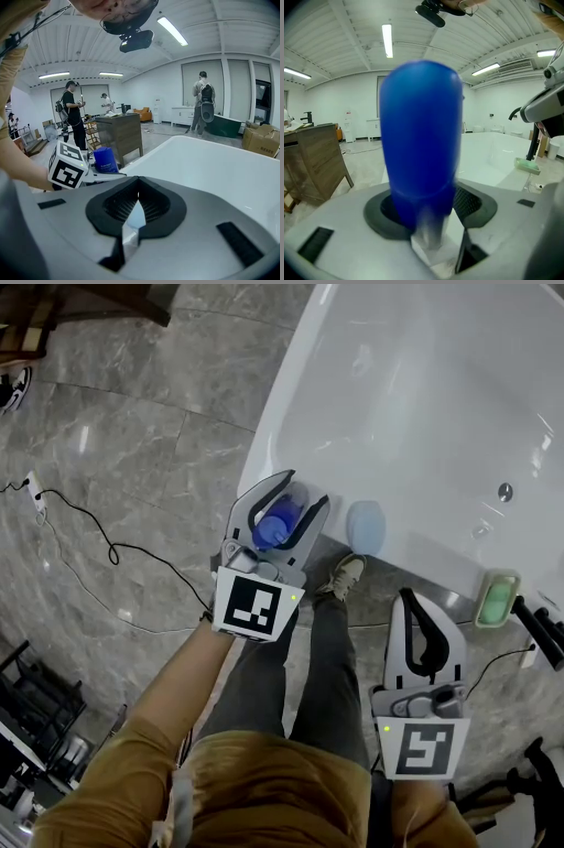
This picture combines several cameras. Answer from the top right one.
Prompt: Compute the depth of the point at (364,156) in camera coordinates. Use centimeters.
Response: 155.3 cm.

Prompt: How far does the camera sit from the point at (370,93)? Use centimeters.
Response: 259.0 cm.

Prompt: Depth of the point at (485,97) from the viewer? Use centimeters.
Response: 311.9 cm.

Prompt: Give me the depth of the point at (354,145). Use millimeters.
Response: 2209 mm.

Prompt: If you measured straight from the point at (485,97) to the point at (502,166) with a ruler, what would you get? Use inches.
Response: 153.8 in.

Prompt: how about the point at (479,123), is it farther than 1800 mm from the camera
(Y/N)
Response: Y.

